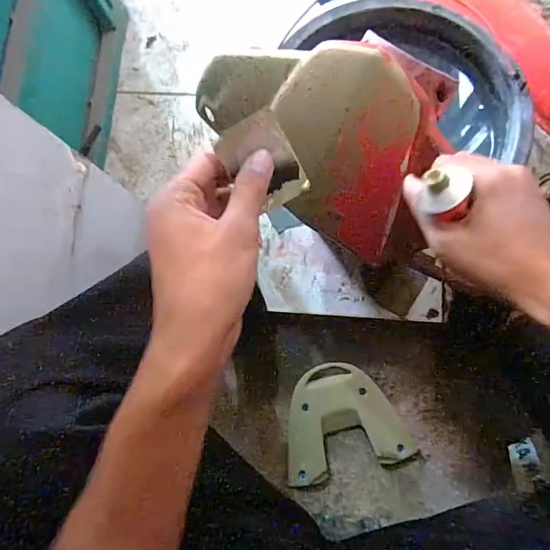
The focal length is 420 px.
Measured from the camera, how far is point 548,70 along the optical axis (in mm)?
516

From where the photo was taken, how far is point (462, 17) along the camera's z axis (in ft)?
1.638

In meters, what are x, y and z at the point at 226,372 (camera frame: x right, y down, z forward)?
(-0.082, 0.165, 0.724)

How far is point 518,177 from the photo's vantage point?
0.268 metres

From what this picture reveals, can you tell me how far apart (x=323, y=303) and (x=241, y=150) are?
49.3 centimetres

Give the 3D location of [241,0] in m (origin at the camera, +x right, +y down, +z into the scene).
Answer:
(-0.068, -0.559, 0.838)

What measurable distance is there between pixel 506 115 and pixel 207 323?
1.561 ft

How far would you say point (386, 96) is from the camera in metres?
0.333

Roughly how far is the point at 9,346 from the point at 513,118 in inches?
22.16

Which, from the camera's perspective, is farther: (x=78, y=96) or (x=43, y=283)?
(x=78, y=96)

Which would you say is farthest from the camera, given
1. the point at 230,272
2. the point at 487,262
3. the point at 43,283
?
the point at 43,283

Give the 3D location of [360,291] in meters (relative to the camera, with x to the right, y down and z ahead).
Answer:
(0.147, 0.028, 0.718)

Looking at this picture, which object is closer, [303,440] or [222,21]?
[303,440]

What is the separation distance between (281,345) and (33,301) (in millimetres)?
443

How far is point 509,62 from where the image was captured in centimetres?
48.6

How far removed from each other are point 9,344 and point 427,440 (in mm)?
642

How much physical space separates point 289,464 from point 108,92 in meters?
0.743

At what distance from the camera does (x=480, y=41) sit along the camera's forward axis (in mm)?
495

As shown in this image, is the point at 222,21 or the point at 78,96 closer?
the point at 78,96

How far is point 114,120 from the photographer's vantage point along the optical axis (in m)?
0.796

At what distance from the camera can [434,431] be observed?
712 mm

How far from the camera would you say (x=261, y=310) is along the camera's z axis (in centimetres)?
73.4

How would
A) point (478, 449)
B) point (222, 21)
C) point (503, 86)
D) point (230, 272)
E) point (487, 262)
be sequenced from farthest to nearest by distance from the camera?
point (222, 21) > point (478, 449) > point (503, 86) > point (487, 262) > point (230, 272)
